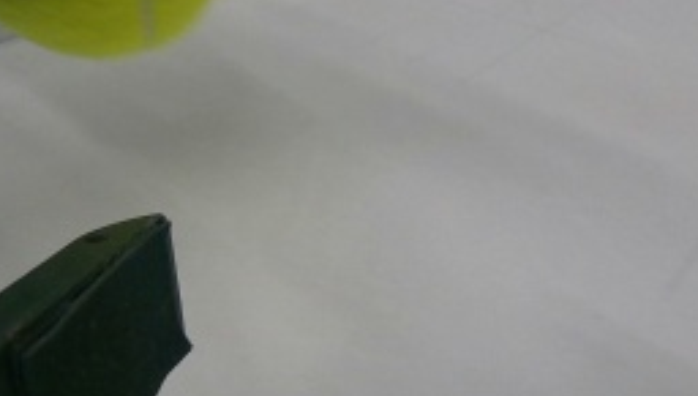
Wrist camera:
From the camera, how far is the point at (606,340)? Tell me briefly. Approximately 6.0 inches.
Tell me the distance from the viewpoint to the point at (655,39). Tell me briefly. Looks like 11.1 inches.
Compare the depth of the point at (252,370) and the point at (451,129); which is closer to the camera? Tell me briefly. the point at (252,370)
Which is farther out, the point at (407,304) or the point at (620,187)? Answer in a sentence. The point at (620,187) is the more distant one.
